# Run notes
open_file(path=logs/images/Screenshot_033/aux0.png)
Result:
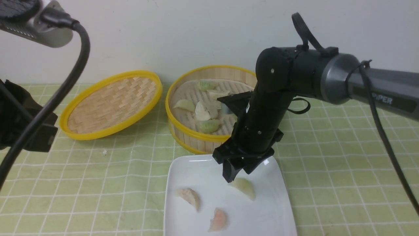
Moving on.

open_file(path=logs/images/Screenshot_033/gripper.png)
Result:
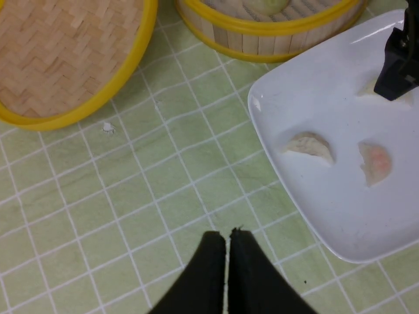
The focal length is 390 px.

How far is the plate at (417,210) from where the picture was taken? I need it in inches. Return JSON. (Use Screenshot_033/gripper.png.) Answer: {"value_in": 16.3}
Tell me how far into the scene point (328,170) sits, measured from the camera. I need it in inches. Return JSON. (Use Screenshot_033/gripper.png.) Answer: {"value_in": 17.0}
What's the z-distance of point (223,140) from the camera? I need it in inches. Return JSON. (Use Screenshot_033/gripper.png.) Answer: {"value_in": 18.1}
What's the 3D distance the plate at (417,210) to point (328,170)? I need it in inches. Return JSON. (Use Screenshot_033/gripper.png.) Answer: {"value_in": 3.9}
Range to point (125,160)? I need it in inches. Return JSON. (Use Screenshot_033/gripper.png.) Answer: {"value_in": 18.3}
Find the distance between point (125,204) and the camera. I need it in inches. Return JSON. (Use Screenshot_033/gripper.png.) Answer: {"value_in": 17.8}
